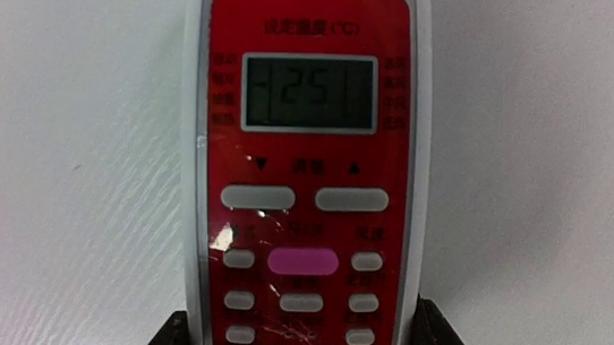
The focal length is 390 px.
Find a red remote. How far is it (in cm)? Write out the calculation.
Position in the image: (306, 199)
Edges: (182, 179), (427, 179)
Span in pixels = 427 − 182 = 245 px
True span ≈ 5.1 cm
Depth = focal length × true span / span in pixels = 390 × 5.1 / 245 = 8.1 cm
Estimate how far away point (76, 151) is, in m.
0.11
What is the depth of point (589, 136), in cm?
9.0
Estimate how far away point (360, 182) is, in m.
0.08
